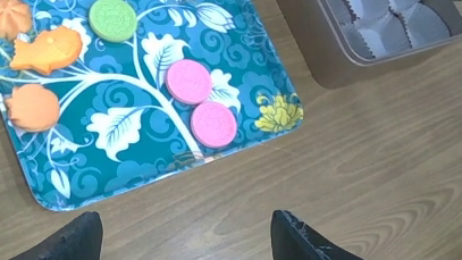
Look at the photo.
With the least rotation, the arm should get the teal floral tray at pixel [122, 137] off the edge of the image. Should the camera yaw right or left?
A: right B: left
Answer:
A: right
If a spotlight crossed the photo starting at the left edge, would it light the teal floral tray at pixel [122, 137] before or after lighting the centre?
A: before B: after
Answer:
A: before
To drag the orange cookie at pixel [53, 49] toward the middle of the image, which side of it do you hold, left or right?
A: right B: left
Answer:
A: right
